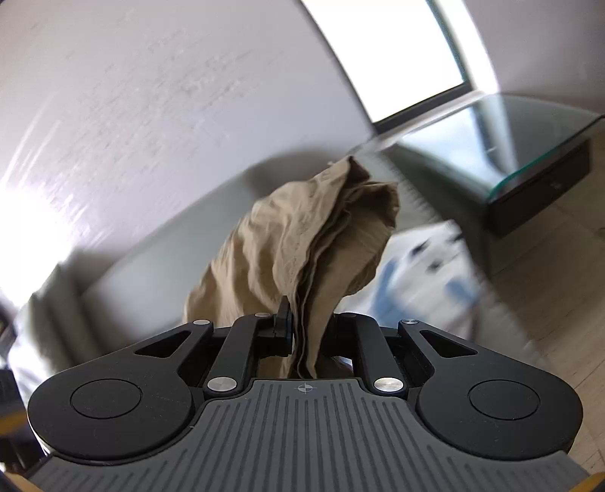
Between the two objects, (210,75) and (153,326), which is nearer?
(210,75)

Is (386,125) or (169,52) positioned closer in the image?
(169,52)

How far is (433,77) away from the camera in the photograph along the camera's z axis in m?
0.795

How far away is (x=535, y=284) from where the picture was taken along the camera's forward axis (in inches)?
24.45

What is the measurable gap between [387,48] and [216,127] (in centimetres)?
61.0

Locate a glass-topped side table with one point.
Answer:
(529, 159)

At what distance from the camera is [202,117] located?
0.721 metres

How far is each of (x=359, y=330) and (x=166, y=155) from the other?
0.856m

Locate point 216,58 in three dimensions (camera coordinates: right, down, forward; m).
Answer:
(-0.239, -0.514, 0.644)

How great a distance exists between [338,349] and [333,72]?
0.787 meters

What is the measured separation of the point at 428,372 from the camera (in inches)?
2.43

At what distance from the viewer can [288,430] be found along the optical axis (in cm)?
4.5

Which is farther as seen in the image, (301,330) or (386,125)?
(386,125)

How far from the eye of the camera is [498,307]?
24.9 cm

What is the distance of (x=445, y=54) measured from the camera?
744 millimetres

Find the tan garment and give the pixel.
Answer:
[302, 242]

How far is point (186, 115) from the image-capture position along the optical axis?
714mm

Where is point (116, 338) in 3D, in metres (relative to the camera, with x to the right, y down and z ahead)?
(-0.719, 0.373, 0.873)

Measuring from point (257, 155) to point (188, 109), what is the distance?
9.91 inches
